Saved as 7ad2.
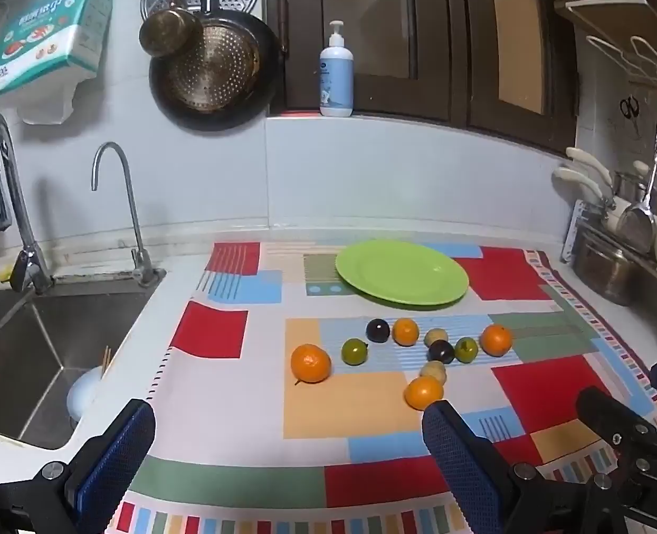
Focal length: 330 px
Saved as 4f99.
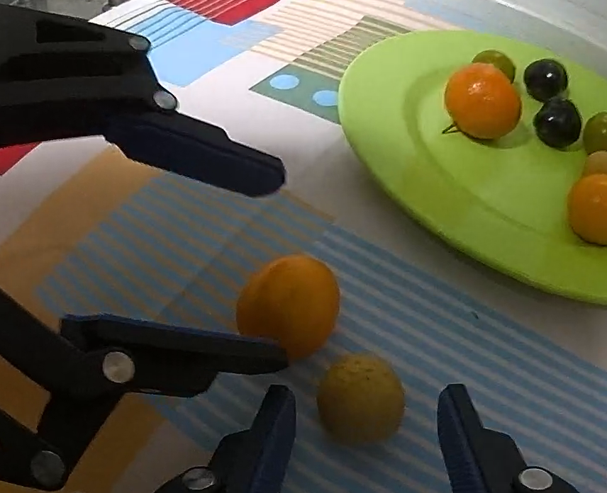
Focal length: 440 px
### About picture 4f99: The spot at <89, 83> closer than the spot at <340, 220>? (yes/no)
yes

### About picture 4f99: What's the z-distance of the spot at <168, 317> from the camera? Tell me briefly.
Around 15.1 cm.

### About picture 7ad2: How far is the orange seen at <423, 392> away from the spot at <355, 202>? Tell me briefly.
Close to 39.9 cm.

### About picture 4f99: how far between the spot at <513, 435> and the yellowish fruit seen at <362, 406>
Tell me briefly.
5.7 cm

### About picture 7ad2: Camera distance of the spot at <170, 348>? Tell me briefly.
Estimated at 32.1 cm.

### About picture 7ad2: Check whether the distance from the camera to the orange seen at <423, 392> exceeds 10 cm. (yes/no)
yes

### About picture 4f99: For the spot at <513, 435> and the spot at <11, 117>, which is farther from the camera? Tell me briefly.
Probably the spot at <513, 435>.

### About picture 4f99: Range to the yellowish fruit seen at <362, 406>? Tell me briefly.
Maybe 11.0 cm.

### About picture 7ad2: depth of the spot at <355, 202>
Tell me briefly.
Approximately 59.6 cm.

